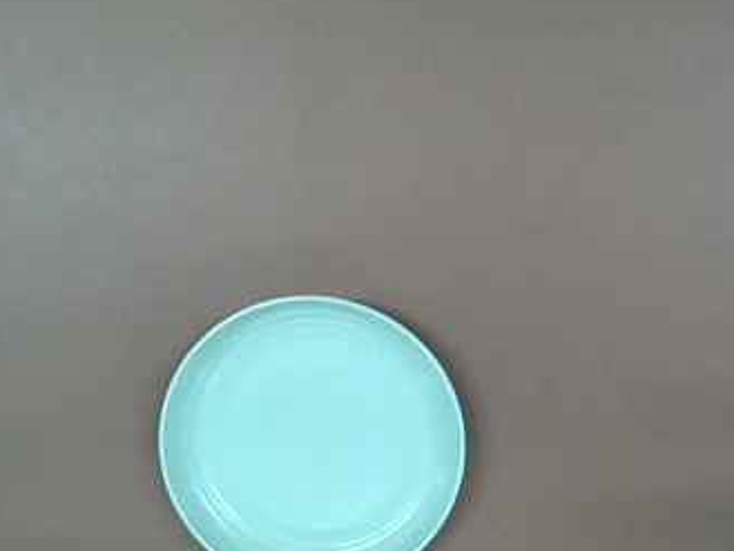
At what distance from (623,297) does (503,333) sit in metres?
0.083

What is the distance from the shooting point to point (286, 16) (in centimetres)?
57.0

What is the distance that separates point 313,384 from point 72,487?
0.185 metres

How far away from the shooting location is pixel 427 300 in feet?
1.875

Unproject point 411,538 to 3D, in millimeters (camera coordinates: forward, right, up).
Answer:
(562, 30, -175)

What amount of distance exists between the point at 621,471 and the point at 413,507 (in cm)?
14.3

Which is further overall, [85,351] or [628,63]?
[85,351]

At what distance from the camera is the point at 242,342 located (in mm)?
576

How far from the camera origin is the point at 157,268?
1.935ft

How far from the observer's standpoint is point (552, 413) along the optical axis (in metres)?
0.567

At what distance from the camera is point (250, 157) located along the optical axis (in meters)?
0.578

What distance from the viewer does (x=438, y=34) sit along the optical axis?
56.1cm

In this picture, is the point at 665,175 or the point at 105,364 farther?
the point at 105,364

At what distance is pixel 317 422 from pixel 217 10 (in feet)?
0.891

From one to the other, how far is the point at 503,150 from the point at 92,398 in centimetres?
32.0

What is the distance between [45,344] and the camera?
601 millimetres

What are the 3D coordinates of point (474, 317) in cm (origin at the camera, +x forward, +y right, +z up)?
(56.9, 7.1, -2.8)

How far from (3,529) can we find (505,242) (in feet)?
1.311

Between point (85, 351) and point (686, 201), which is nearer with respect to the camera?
point (686, 201)

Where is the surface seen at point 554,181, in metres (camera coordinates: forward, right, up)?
(0.558, 0.122, 0.060)

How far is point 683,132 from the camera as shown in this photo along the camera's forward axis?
0.547 metres
